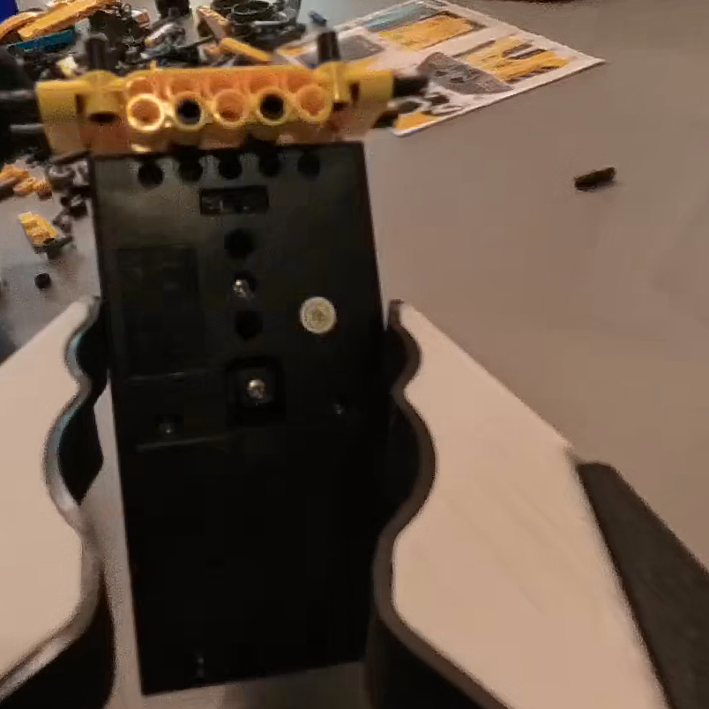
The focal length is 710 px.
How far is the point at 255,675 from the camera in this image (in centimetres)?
13.5

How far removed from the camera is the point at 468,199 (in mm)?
336

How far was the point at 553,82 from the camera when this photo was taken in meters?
0.416

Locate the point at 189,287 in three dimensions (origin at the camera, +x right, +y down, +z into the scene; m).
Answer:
(-0.032, -0.013, 0.133)

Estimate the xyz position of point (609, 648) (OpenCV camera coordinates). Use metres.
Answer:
(0.024, 0.029, 0.073)

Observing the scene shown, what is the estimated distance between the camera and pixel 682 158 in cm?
34.1

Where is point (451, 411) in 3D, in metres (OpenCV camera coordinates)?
(0.013, 0.008, 0.105)

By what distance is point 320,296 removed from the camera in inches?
5.51

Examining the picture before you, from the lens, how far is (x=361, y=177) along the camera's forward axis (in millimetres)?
141

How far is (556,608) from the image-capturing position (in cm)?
7.6

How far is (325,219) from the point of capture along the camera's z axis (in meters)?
0.139

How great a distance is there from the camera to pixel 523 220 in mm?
319
